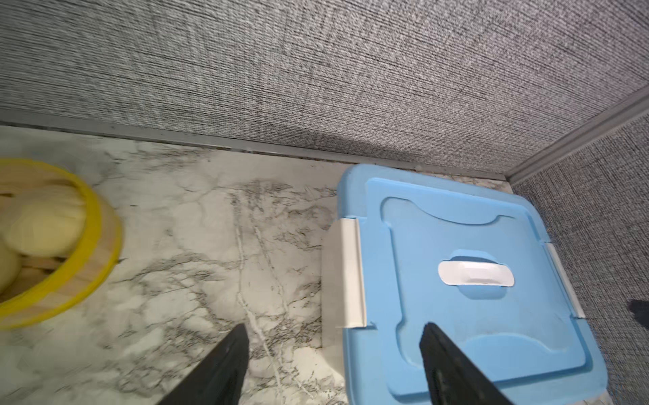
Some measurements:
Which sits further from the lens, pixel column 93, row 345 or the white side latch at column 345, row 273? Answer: pixel column 93, row 345
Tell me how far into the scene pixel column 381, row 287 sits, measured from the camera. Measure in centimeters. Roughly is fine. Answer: 21
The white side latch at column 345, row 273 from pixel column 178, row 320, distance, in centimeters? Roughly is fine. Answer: 24
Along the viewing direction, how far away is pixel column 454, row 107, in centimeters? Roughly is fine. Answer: 48
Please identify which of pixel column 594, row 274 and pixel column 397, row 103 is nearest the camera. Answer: pixel column 397, row 103
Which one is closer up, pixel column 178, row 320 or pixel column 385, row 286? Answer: pixel column 385, row 286
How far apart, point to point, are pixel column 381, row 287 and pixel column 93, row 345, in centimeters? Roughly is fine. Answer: 33
